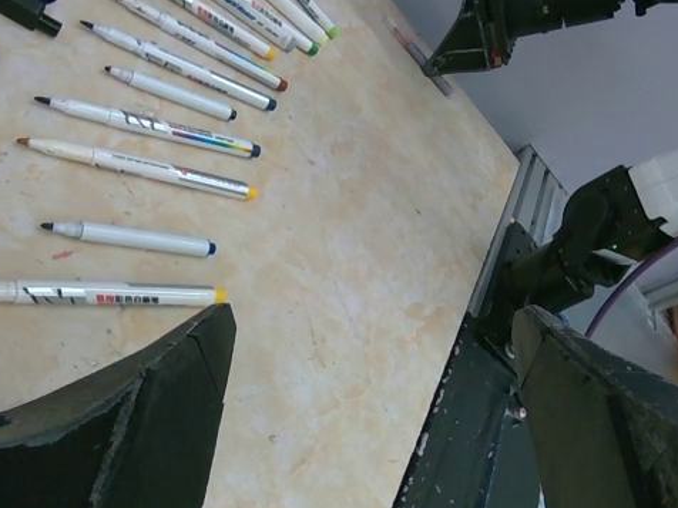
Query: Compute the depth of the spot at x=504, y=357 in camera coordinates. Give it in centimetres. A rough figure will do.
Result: The depth is 46 centimetres.
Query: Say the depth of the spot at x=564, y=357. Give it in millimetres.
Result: Estimated at 105 millimetres.
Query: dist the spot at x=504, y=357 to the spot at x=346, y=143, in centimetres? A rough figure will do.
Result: Around 23 centimetres.
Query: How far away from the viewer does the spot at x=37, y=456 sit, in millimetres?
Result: Its depth is about 66 millimetres.
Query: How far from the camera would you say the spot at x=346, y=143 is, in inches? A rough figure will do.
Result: 18 inches or so.
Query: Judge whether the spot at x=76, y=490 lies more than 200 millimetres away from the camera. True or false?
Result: false
